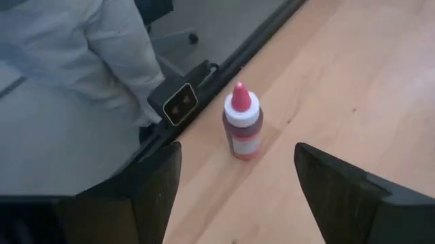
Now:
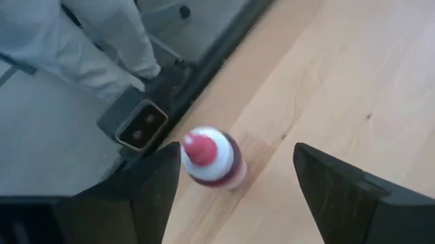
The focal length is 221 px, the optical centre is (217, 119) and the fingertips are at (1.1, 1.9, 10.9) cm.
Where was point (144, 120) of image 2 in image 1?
[182, 100]
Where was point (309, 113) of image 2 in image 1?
[309, 106]
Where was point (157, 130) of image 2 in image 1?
[188, 112]
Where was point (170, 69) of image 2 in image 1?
[201, 65]
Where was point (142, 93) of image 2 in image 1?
[184, 78]
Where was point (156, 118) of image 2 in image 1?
[190, 100]
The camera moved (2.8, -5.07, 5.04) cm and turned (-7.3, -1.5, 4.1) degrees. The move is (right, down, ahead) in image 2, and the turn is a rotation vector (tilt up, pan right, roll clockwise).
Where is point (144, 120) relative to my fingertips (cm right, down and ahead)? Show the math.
Match in image 1: (182, 100)
Lens distortion: small
With the camera's turn undone = (182, 100) rotated by (7.3, 1.5, -4.1) degrees = (185, 74)
Parallax in y = 74 - 120 = -46 px
Pixels from centre = 74 - 119 = -45 px
Depth = (focal length * move down - pixels from centre * move ahead) / parallax = (221 * (-5.07) - (-45) * 5.04) / (-46) = (-1120.47 - (-226.8)) / (-46) = -893.67 / (-46) = 19.4 cm
Right of the camera = (x - centre x) * depth / focal length = (144 - 217) * 19.4 / 221 = -6.4 cm
Down from the camera = (y - centre y) * depth / focal length = (120 - 119) * 19.4 / 221 = 0.1 cm
From the fingertips = (right, down, depth) - fingertips = (-6.4, 0.1, 19.4) - (1.1, 1.9, 10.9) = (-7.5, -1.8, 8.5) cm
Between the fingers? no
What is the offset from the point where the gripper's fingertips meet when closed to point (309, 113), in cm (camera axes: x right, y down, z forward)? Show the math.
Match in image 1: (309, 106)
Lens distortion: small
With the camera's turn undone = (309, 106) rotated by (7.3, 1.5, -4.1) degrees = (315, 70)
Parallax in y = 70 - 113 = -43 px
Pixels from centre = 70 - 119 = -49 px
Depth = (focal length * move down - pixels from centre * move ahead) / parallax = (221 * (-5.07) - (-49) * 5.04) / (-43) = (-1120.47 - (-246.96)) / (-43) = -873.51 / (-43) = 20.3 cm
Right of the camera = (x - centre x) * depth / focal length = (309 - 217) * 20.3 / 221 = 8.5 cm
Down from the camera = (y - centre y) * depth / focal length = (113 - 119) * 20.3 / 221 = -0.6 cm
From the fingertips = (right, down, depth) - fingertips = (8.5, -0.6, 20.3) - (1.1, 1.9, 10.9) = (7.4, -2.5, 9.4) cm
Between the fingers? no
